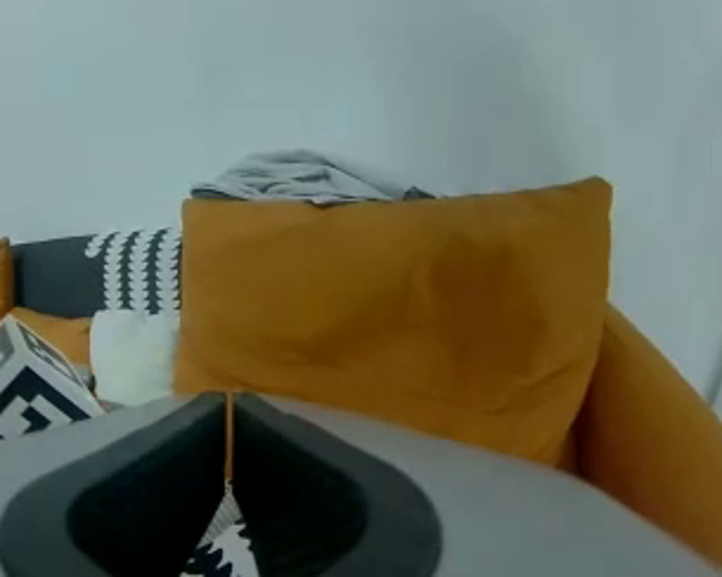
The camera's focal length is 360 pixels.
Input: I need to know which of point 349,249 and point 365,105 is farther from the camera.
Output: point 365,105
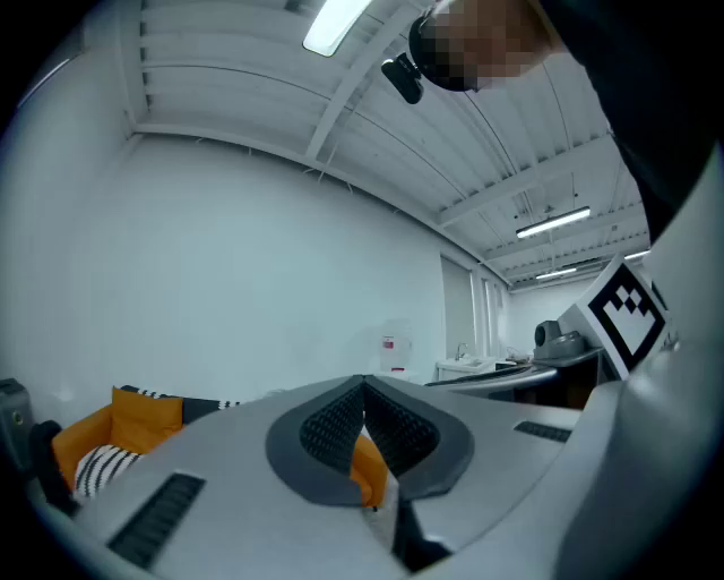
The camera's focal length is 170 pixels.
Input: I need to know which of point 333,341 and point 380,389 is farther from the camera.
Output: point 333,341
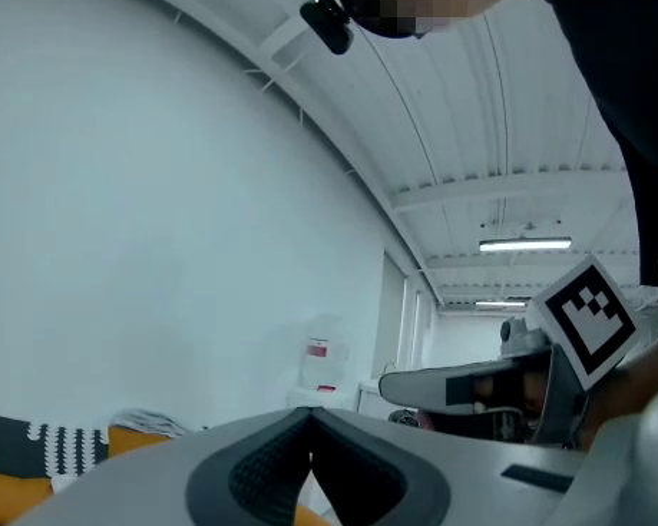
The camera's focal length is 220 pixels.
Input: I need to know which of point 416,214 and point 361,403 is farther from the camera.
Output: point 416,214
